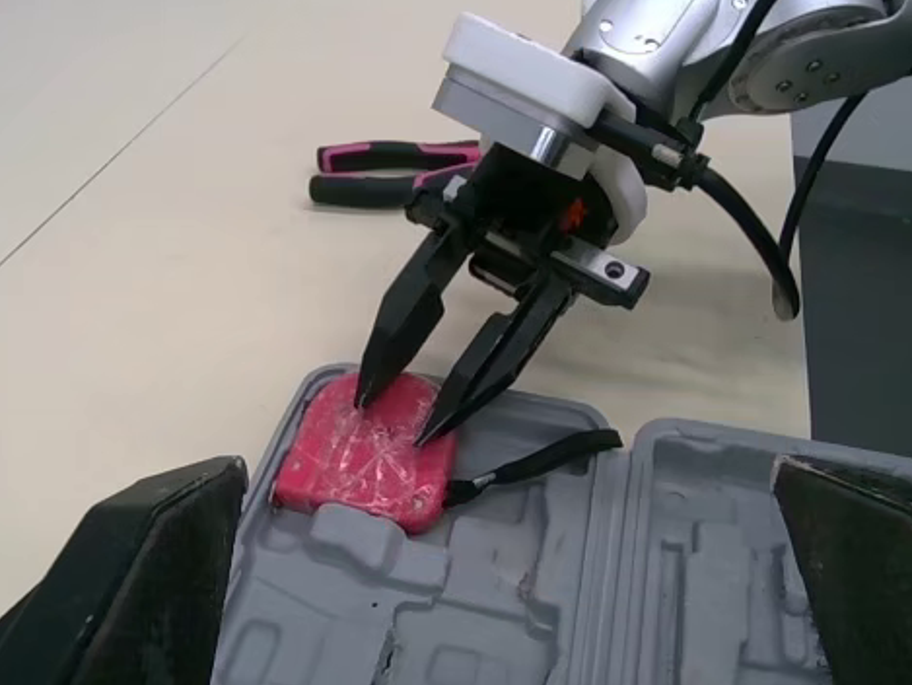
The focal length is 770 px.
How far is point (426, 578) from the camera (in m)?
0.25
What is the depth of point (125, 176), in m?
0.44
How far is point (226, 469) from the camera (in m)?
0.09
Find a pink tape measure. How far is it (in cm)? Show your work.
Location: (337, 469)
Endpoints: (299, 430), (451, 462)
Size in the image = √((451 - 299)² + (462 - 430)²) = 155 px
Actual size ≈ 5.7 cm
Distance = focal length · actual size / size in the image = 770 · 5.7 / 155 = 28.3 cm
